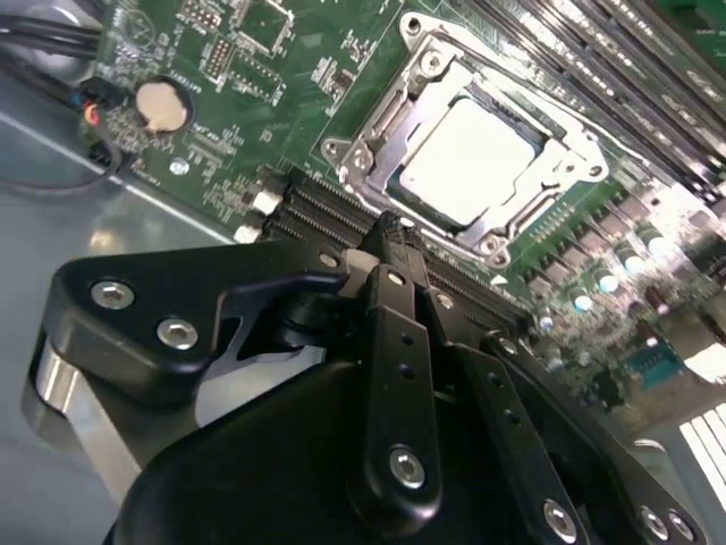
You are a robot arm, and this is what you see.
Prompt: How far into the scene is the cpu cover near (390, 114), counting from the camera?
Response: About 17.2 cm.

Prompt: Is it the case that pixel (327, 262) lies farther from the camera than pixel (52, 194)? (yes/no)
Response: No.

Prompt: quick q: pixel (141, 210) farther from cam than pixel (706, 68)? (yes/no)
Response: Yes.

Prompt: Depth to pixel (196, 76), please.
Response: About 17.6 cm.

